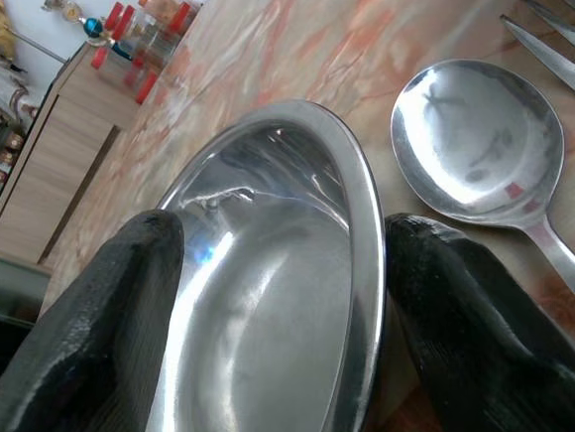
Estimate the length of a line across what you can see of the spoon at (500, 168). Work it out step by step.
Real span ≈ 3.8 cm
Opposite edges: (469, 223), (543, 96)
Span in the image = √((543 - 469)² + (223 - 96)²) = 147 px
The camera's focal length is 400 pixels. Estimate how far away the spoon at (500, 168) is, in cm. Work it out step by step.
Depth = focal length × real span / span in the image = 400 × 3.8 / 147 = 10.3 cm
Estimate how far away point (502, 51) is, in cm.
12.9
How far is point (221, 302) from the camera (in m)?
0.182
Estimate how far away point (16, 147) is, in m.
1.129
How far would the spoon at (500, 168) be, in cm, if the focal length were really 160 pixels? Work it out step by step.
Depth = focal length × real span / span in the image = 160 × 3.8 / 147 = 4.1 cm
